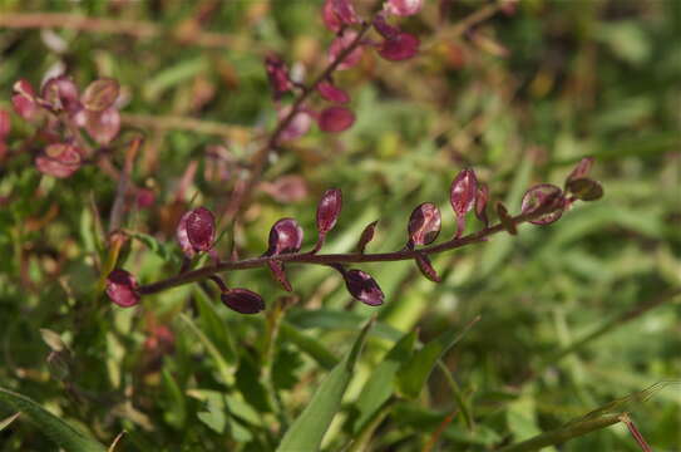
- I'd like the distance from the camera to the flat seed pod @ x=424, y=224. Measure in m.
- From the lens, the flat seed pod @ x=424, y=224 is about 0.121 m away.
- which of the green leaf @ x=383, y=381 and the purple seed pod @ x=463, y=196 does the camera see from farther away
- Checking the green leaf @ x=383, y=381 against the purple seed pod @ x=463, y=196, the farther from the camera turns out to be the green leaf.
- How far does the plant branch @ x=334, y=256 lie from the point of view of this shot (m)?
- From the lens, the plant branch @ x=334, y=256 is about 0.119 m away.
- how far is the plant branch @ x=334, y=256 from the flat seed pod @ x=424, y=224 in real life
Measure in m.
- The straight-line distance between the flat seed pod @ x=424, y=224 and the plant branch @ x=334, y=256 is 0.010 m.
- What depth would a depth sensor at the camera report for pixel x=276, y=381 (m)?
- Looking through the camera, pixel x=276, y=381 is about 0.151 m away.
- Pixel x=217, y=342 further away than pixel x=506, y=303? Answer yes or no.
- No.
- Pixel x=642, y=330 is how far from the camera (m)?
- In camera coordinates, pixel x=642, y=330 has a depth of 0.194 m.
- Could you tell me how far apart pixel x=506, y=303 and the green leaf @ x=383, y=381 really are (m)?
- In the real scene, pixel x=506, y=303 and the green leaf @ x=383, y=381 are separated by 0.041 m, point to point.
